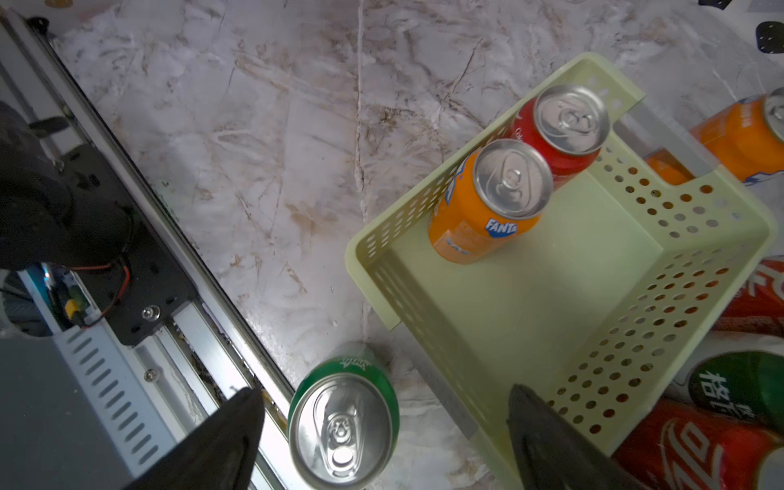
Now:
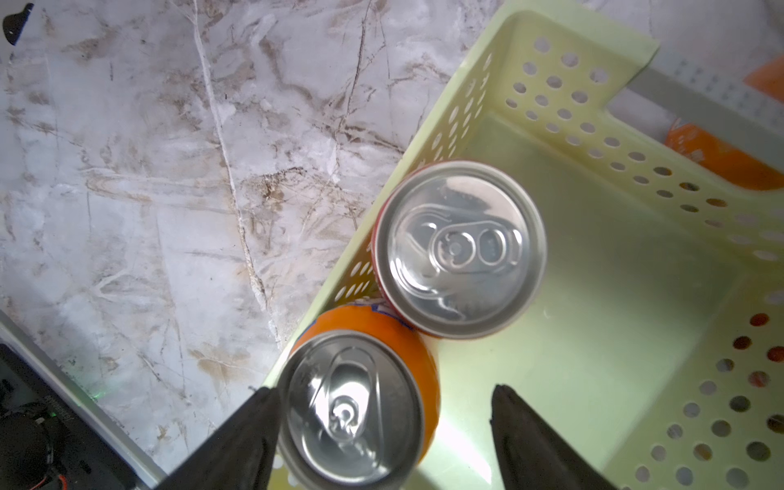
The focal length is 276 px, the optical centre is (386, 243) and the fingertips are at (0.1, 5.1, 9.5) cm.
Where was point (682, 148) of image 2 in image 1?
[650, 161]
